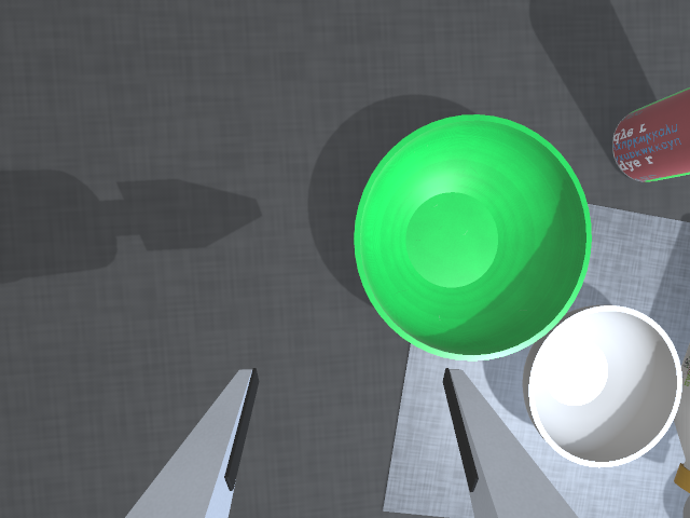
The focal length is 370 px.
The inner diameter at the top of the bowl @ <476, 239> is 140 mm.
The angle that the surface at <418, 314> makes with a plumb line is 50 degrees.
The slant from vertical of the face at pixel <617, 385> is 63 degrees.
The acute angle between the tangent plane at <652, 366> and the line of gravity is 34 degrees.
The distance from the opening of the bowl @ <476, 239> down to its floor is 38 mm.
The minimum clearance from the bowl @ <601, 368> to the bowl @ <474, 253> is 8 mm.
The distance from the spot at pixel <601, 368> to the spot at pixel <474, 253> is 128 mm.
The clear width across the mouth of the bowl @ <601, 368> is 100 mm.
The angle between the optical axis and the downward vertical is 5 degrees.
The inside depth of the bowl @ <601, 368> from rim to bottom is 29 mm.
